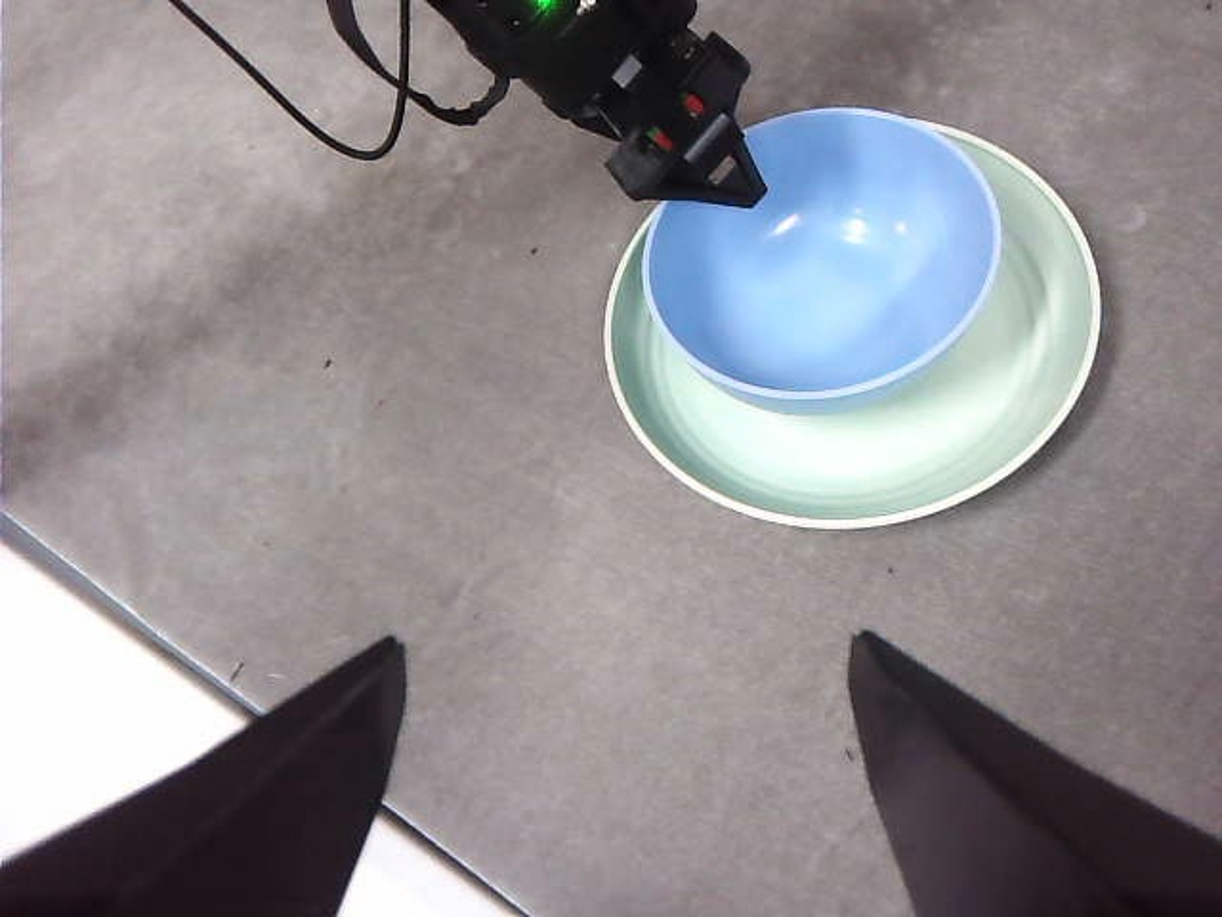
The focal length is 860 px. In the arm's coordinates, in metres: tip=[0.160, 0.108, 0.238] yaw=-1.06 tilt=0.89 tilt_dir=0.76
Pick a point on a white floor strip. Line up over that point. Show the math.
White floor strip: pixel (115, 709)
Going straight down, the gripper lands at: (800, 813)
Error right in the image: about -0.304 m
Error up in the image: about 0.047 m
Image right, in the arm's axes = (cos(yaw), sin(yaw)) = (cos(-1.06), sin(-1.06)) = (0.489, -0.872)
Image up, in the arm's axes = (-sin(yaw), cos(yaw)) = (0.872, 0.489)
Move = error right * image right + error up * image up = -0.304 * (0.489, -0.872) + 0.047 * (0.872, 0.489) = (-0.108, 0.288) m
New position = tip + move = (0.160, 0.108) + (-0.108, 0.288) = (0.052, 0.396) m
Distance to move = sqrt((-0.108)^2 + 0.288^2) = 0.308 m
Lined up before moving (within 0.02 m)? 0.308 >= 0.02, so no
